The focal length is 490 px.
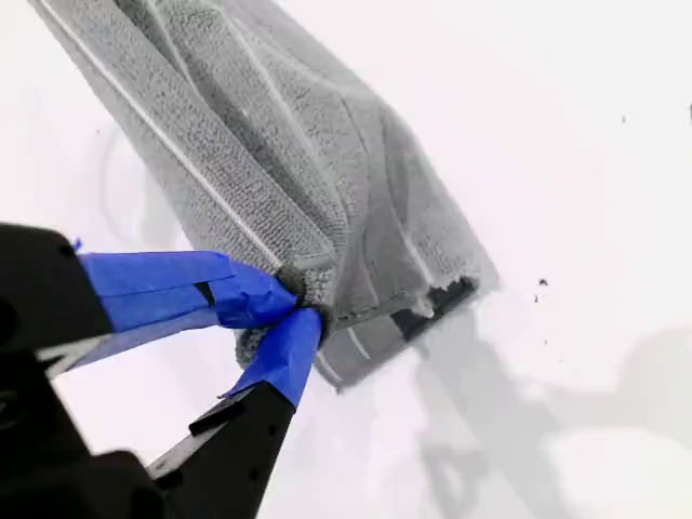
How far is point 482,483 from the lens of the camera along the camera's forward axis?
0.25m

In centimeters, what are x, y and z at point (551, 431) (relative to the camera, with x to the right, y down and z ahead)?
(9.5, 8.1, 23.1)

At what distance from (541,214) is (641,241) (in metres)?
0.04

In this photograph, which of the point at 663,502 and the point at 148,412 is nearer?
the point at 663,502

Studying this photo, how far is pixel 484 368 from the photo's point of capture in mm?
247

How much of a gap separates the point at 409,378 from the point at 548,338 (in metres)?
0.08

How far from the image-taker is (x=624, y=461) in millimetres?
215

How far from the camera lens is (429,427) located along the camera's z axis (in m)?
0.26

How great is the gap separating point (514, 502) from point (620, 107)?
0.618 ft

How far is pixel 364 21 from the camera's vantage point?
0.26 m

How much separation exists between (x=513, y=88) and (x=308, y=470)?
235mm

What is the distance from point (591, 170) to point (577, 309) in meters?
0.06

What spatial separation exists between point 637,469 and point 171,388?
0.28 metres

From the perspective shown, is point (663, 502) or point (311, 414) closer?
point (663, 502)

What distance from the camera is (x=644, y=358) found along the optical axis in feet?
0.68

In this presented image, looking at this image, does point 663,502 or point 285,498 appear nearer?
point 663,502

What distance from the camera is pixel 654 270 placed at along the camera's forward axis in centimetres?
20.4

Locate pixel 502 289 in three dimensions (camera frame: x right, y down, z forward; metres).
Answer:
(0.075, 0.015, 0.239)

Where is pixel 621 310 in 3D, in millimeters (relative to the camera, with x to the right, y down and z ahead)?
(117, 22, 212)

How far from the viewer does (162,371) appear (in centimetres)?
33.9

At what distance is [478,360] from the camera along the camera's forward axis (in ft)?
0.81
